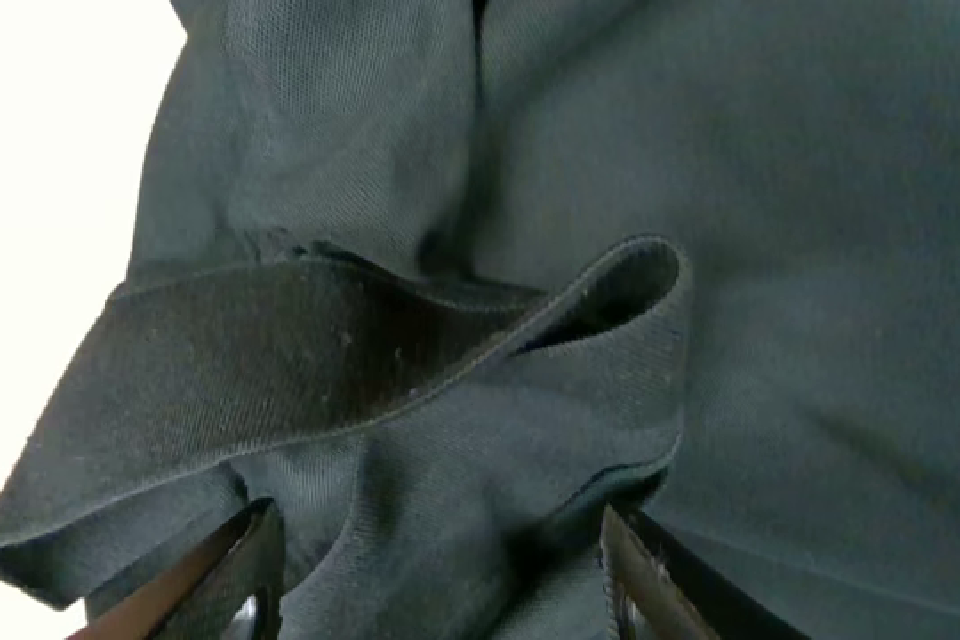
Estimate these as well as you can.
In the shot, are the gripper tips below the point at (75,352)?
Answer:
Yes.
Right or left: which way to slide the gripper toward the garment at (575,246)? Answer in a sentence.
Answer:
Relative to the end effector, the garment at (575,246) falls on the right.
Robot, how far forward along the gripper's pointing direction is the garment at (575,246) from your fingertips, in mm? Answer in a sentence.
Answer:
The fingertips would draw even with the garment at (575,246) after a forward move of 69mm.
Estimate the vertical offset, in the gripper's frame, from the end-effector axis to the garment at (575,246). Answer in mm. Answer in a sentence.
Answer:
In the tool frame, the vertical correction needed to align with the garment at (575,246) is 25mm up.
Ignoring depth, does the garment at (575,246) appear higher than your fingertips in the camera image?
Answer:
Yes.
